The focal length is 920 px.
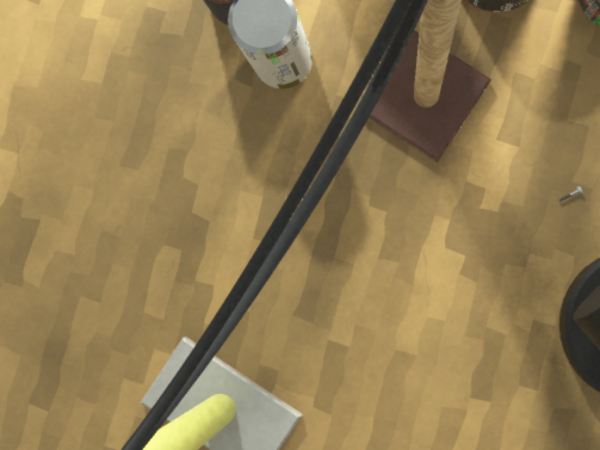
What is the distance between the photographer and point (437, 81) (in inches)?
27.76

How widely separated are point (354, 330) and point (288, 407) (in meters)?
0.090

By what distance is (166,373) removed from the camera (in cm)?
81.3

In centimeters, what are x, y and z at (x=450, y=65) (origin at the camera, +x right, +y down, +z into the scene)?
(13.2, -14.1, 80.4)

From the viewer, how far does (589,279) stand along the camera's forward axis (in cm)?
76.0

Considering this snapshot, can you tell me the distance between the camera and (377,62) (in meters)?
0.436

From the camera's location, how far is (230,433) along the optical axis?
2.638ft

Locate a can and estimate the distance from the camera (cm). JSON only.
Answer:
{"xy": [271, 36], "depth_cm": 70.0}

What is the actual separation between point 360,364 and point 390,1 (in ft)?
1.073

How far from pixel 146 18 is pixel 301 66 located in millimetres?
163

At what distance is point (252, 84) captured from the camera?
83.6 centimetres

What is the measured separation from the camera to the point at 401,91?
0.807 meters

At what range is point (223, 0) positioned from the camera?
29.94 inches

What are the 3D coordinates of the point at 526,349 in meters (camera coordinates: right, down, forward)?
(0.200, 0.110, 0.796)
